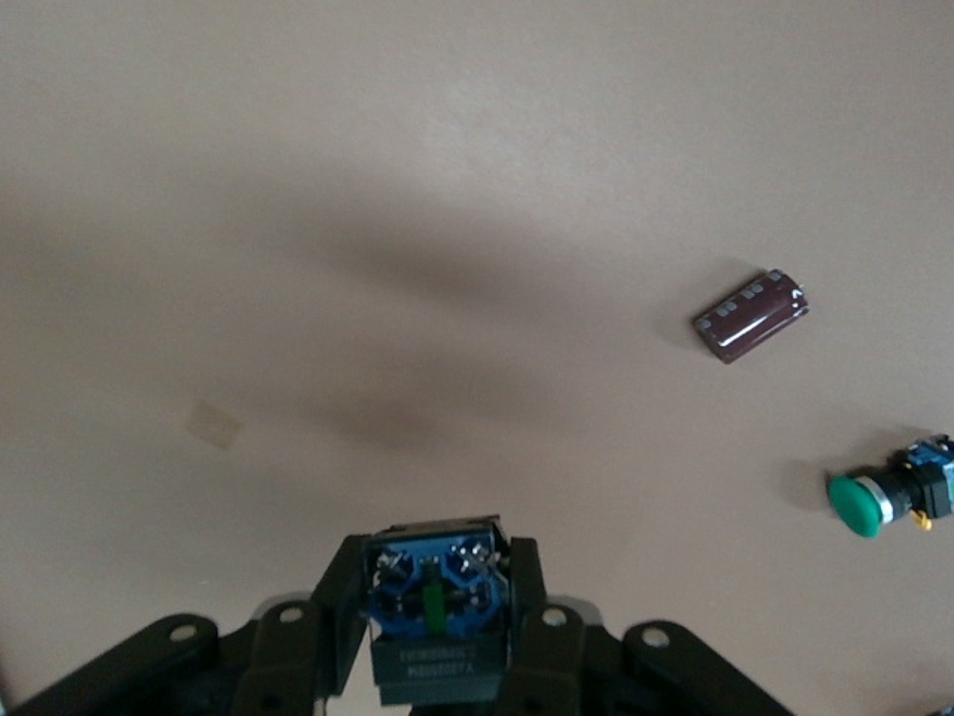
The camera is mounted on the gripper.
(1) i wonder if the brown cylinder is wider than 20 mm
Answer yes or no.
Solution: Yes.
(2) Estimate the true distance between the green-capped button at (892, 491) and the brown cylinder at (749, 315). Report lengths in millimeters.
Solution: I get 146 mm.
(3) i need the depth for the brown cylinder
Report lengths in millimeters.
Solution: Looks like 307 mm.
